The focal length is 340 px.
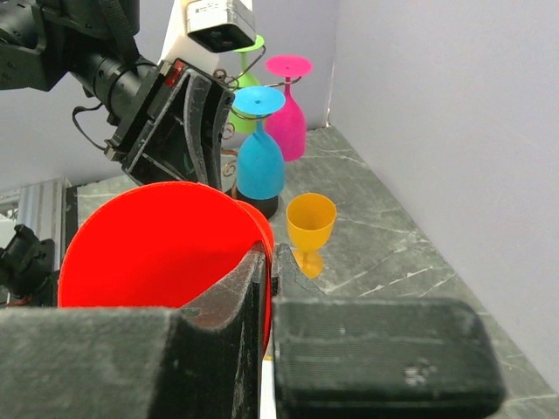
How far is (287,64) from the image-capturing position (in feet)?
1.82

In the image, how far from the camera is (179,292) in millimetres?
190

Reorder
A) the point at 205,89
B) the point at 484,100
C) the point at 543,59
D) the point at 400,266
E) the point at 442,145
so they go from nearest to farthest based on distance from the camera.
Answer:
the point at 205,89 < the point at 543,59 < the point at 484,100 < the point at 442,145 < the point at 400,266

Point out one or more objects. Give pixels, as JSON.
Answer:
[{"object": "yellow glass", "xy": [310, 223]}, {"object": "red wine glass", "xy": [157, 253]}]

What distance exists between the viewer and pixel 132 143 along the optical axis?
274 millimetres

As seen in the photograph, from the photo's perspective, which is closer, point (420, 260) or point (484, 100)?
point (484, 100)

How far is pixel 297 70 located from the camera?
0.54m

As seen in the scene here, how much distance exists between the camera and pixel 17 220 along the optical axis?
0.75m

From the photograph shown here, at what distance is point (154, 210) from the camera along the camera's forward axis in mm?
165

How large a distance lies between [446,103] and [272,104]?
329mm

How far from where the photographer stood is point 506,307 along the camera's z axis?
0.60 metres

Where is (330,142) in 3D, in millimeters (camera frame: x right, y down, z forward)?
(124, -180, 962)

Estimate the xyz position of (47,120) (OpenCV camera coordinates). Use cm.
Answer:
(-51.4, -18.8, 73.2)

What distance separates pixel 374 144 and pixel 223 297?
819 millimetres

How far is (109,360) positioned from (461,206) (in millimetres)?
699

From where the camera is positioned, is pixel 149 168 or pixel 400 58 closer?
pixel 149 168

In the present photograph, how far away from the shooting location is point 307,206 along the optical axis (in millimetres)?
612

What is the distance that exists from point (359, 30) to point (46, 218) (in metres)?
0.82
